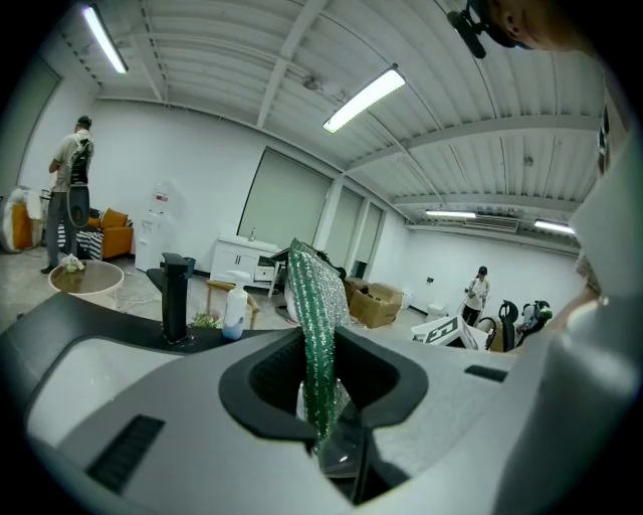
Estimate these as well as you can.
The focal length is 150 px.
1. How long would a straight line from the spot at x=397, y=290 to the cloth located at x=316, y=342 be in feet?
Around 9.7 ft
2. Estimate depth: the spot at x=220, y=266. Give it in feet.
Around 6.3 ft
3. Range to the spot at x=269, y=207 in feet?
Around 8.7 ft
